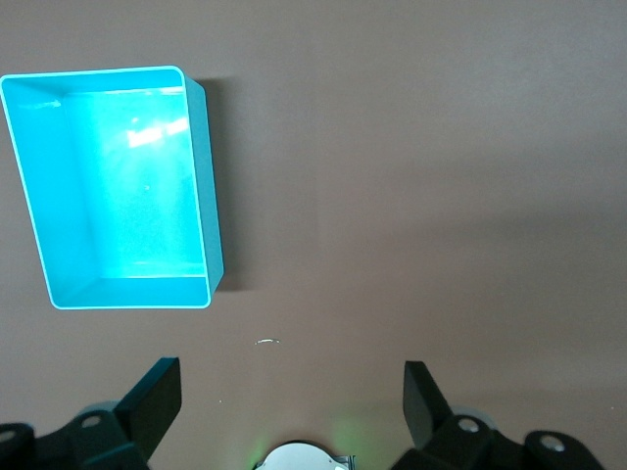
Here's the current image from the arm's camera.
1. How far is point x=45, y=432 from me, looking through this camera? Tell me briefly.
Measured from the camera, point x=45, y=432 is 29.1 inches away.
2. how far away is point x=165, y=239 from the camera in this shot
Tell me briefly.
The range from the camera to point x=165, y=239 is 24.5 inches.
3. Judging from the image, how far is point x=543, y=315 from point x=45, y=432? Tell me briefly.
Point x=543, y=315 and point x=45, y=432 are 37.3 inches apart.
4. Checking: how far is point x=304, y=128 from my camera right now? Tell me briefly.
Point x=304, y=128 has a depth from the camera of 22.2 inches.
5. Say the depth of point x=543, y=315. Tell me briefly.
Looking through the camera, point x=543, y=315 is about 24.5 inches away.
6. Find the distance between point x=263, y=305 and point x=165, y=239. Tell me briefly.
The segment joining point x=263, y=305 and point x=165, y=239 has a length of 7.7 inches.
7. Determine whether point x=374, y=225 is located at a distance greater than 50 inches from the camera.
No
8. What's the range from the camera to point x=263, y=305? Tell me briefly.
The camera is separated from point x=263, y=305 by 25.3 inches.
